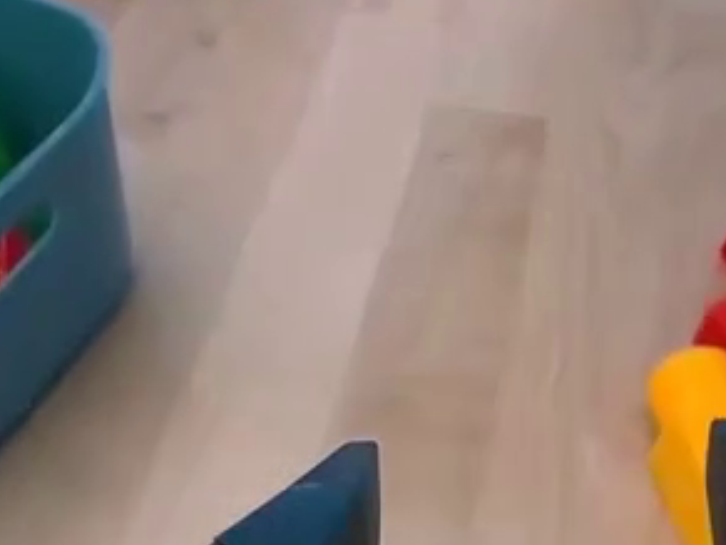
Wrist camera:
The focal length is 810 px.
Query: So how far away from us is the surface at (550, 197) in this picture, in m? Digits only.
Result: 0.291
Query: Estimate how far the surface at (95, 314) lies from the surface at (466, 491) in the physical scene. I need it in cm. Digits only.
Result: 12.3
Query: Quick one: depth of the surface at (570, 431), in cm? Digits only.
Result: 23.2
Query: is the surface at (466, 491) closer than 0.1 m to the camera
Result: No
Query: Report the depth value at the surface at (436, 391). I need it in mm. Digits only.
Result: 242
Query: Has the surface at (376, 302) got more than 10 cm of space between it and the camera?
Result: Yes
